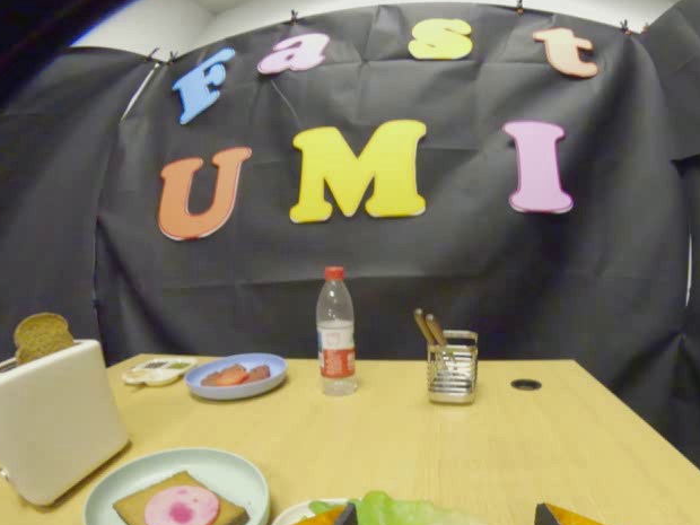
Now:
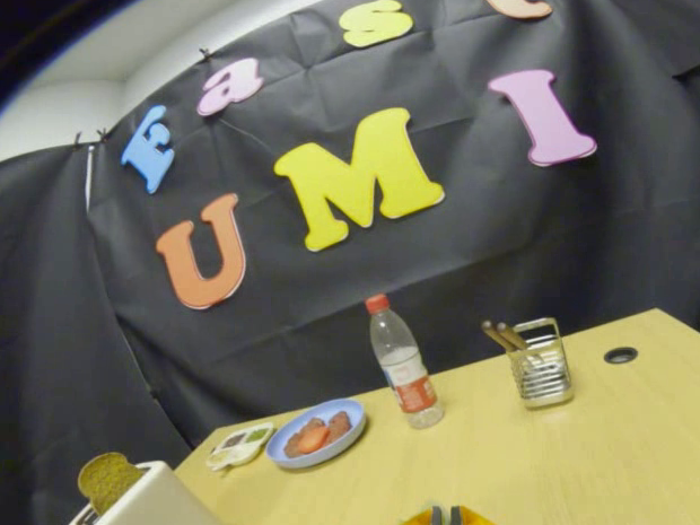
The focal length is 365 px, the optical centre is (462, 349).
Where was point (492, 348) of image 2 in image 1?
[415, 349]
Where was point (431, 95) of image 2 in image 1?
[452, 120]
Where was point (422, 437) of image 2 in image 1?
[330, 402]
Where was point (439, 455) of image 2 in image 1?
[336, 418]
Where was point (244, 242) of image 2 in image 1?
[238, 193]
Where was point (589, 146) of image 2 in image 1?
[566, 204]
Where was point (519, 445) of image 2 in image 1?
[409, 425]
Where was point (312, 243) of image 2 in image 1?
[295, 214]
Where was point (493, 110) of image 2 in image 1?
[498, 149]
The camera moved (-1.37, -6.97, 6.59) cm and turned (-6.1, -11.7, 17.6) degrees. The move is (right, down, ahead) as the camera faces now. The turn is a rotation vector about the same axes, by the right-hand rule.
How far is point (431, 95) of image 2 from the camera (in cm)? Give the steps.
Same point in image 1: (452, 120)
Lens distortion: too large to triangulate
Depth ~ 66.3 cm
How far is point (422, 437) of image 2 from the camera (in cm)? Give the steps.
Same point in image 1: (330, 402)
Lens distortion: too large to triangulate
Depth ~ 54.3 cm
